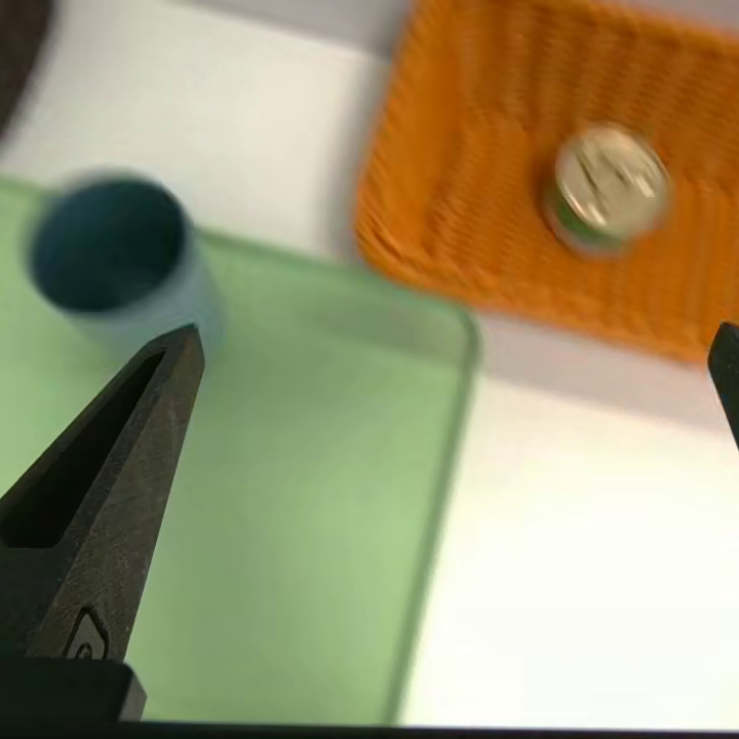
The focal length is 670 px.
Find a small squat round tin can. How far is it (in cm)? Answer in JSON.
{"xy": [608, 196], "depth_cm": 38.5}
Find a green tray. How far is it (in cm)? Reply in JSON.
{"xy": [293, 557], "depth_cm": 35.7}
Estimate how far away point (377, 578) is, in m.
0.36
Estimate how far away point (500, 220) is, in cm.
41.9
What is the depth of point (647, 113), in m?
0.41
